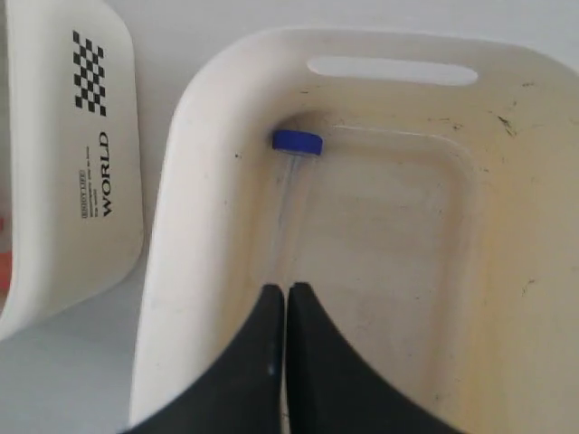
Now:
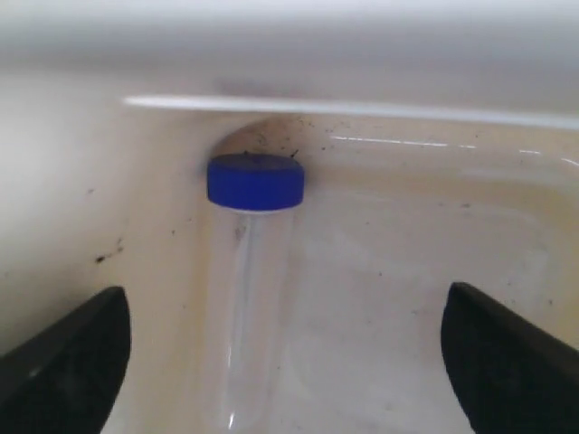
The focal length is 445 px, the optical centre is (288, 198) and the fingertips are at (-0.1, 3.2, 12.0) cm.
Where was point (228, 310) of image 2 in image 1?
[275, 212]
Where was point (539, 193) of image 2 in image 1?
[436, 156]
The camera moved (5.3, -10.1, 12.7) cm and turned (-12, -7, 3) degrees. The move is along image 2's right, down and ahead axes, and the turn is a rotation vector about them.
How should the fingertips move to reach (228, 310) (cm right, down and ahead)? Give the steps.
Same point in image 1: (275, 212)
Lens distortion: small
Without the rotation = (275, 212) rotated by (12, 7, -3) degrees = (328, 117)
Disparity in y = 117 - 310 = -193 px
Pixels from centre = 117 - 198 = -81 px
Depth = (focal length * move down - pixels from centre * move ahead) / disparity = (445 * (-10.1) - (-81) * 12.7) / (-193) = (-4494.5 - (-1028.7)) / (-193) = -3465.8 / (-193) = 18.0 cm
Right of the camera = (x - centre x) * depth / focal length = (228 - 288) * 18.0 / 445 = -2.4 cm
Down from the camera = (y - centre y) * depth / focal length = (310 - 198) * 18.0 / 445 = 4.5 cm
Offset = (right, down, depth) - fingertips = (-2.4, 4.5, 18.0) - (-0.1, 3.2, 12.0) = (-2.3, 1.3, 6.0) cm
Between the fingers? no
